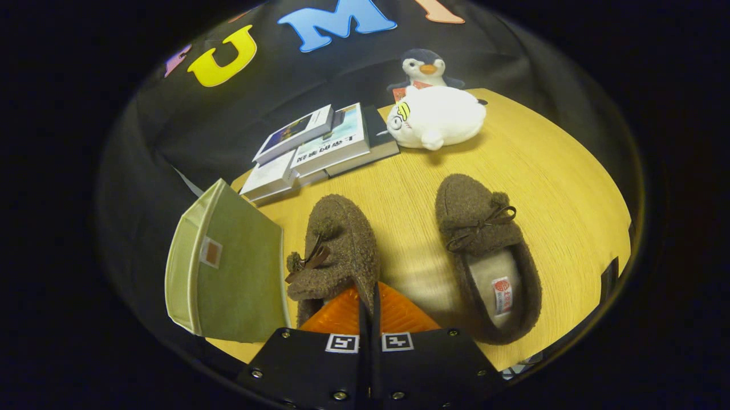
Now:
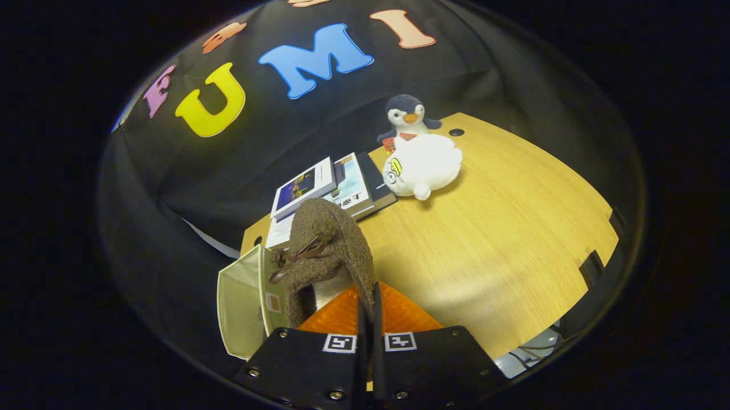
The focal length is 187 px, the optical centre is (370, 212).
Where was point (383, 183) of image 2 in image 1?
[385, 130]
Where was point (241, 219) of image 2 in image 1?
[231, 169]
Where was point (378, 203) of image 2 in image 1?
[375, 150]
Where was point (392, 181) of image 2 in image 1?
[397, 126]
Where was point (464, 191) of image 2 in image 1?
[484, 153]
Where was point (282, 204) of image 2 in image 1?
[268, 146]
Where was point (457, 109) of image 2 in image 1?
[482, 85]
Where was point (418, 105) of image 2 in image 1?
[438, 59]
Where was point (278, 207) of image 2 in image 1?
[264, 150]
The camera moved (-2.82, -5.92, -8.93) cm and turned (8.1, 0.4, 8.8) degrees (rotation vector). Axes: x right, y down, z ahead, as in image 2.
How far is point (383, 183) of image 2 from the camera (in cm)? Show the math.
Match in image 1: (385, 130)
Lens distortion: too large to triangulate
Depth by eye ≈ 47.2 cm
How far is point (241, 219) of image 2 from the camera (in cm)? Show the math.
Match in image 1: (231, 169)
Lens distortion: too large to triangulate
Depth by eye ≈ 81.1 cm
